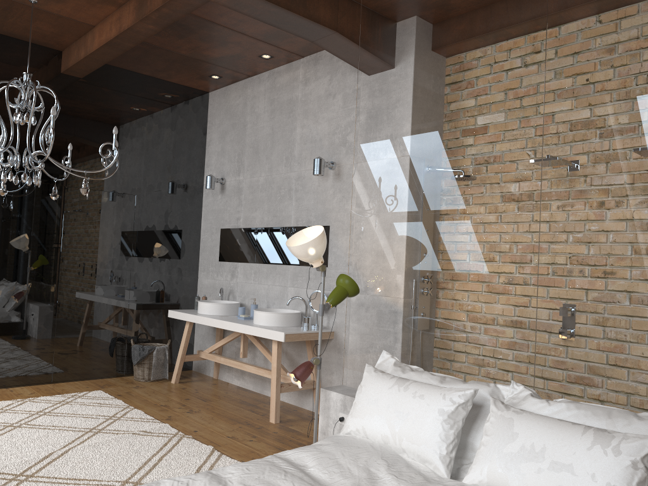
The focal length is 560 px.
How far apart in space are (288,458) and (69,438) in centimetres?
205

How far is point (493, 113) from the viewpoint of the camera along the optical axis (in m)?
3.20

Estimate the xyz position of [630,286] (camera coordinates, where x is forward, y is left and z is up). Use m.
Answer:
(2.61, -1.43, -0.20)

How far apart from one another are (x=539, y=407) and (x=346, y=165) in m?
2.93

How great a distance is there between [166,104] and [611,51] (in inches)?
196

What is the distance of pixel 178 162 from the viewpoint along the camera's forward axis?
6.57 meters

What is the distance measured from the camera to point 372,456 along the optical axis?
104 inches

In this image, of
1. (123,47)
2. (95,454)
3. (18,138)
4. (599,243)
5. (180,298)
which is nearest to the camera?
(599,243)

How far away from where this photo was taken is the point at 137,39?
4.71m

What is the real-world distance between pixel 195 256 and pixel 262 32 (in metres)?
2.86

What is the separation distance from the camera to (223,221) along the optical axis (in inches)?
252

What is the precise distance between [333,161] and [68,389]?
337cm

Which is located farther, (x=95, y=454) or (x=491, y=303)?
(x=95, y=454)

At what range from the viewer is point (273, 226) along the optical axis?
572cm

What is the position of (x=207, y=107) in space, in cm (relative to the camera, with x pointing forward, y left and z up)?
(683, 141, 165)

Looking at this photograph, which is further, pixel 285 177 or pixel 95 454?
pixel 285 177

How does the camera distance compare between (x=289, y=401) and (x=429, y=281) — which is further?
(x=289, y=401)

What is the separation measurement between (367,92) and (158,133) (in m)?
3.29

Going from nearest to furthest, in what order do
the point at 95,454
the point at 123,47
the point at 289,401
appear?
the point at 95,454 → the point at 123,47 → the point at 289,401

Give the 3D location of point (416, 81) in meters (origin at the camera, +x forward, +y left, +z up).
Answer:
(3.63, -0.60, 1.05)

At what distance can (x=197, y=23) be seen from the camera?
486 centimetres

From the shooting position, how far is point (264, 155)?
591cm

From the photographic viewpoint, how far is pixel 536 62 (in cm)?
303
